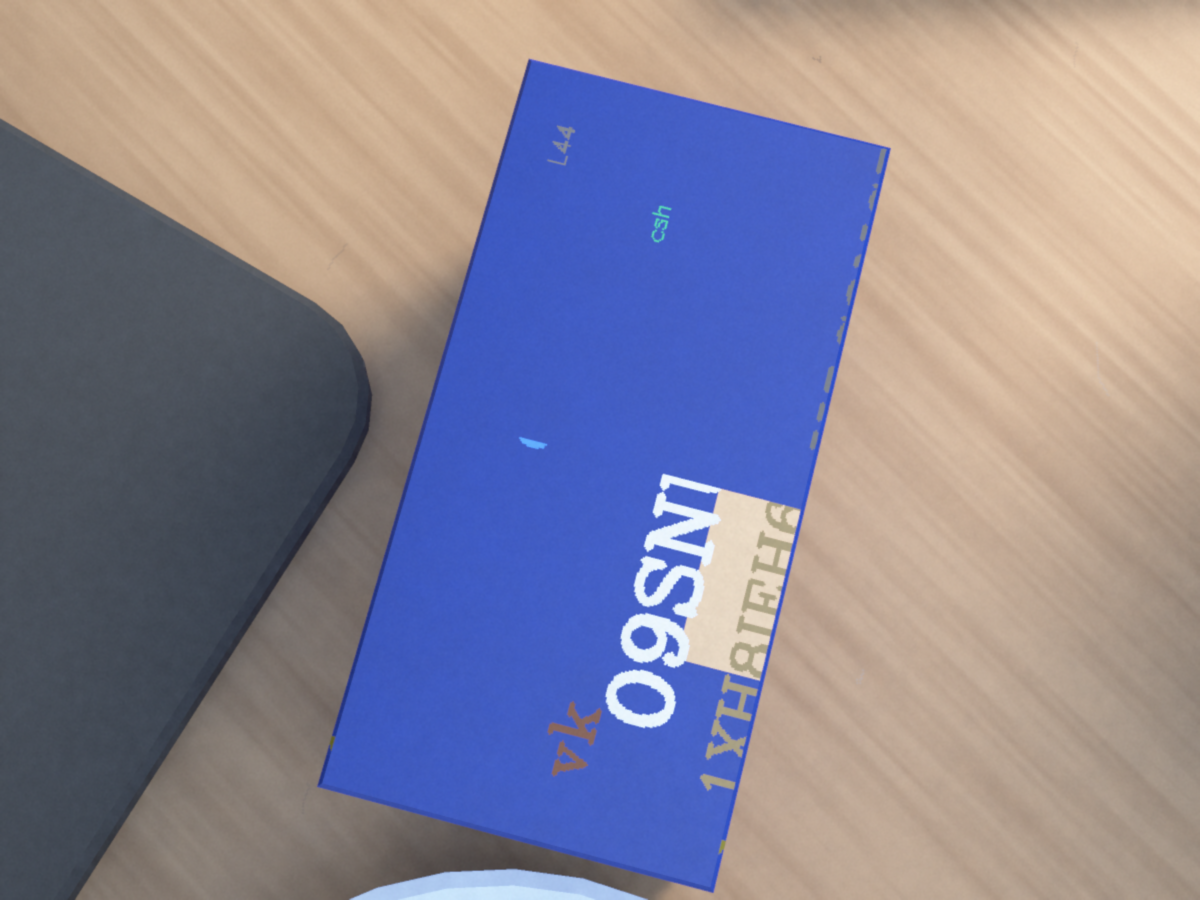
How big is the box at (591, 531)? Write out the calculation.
Real size ≈ 13.3 cm
Edge pixels: (515, 839), (699, 101)
Size in the image = √((699 − 515)² + (839 − 101)²) = 761 px
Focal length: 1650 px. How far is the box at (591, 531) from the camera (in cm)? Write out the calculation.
Distance from the camera = focal length × real size ÷ size in the image = 1650 × 13.3 ÷ 761 = 28.8 cm
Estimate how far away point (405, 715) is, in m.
0.275
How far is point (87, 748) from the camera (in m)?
0.344
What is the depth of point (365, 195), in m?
0.380
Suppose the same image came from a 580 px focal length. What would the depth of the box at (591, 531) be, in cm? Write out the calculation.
Distance from the camera = focal length × real size ÷ size in the image = 580 × 13.3 ÷ 761 = 10.1 cm
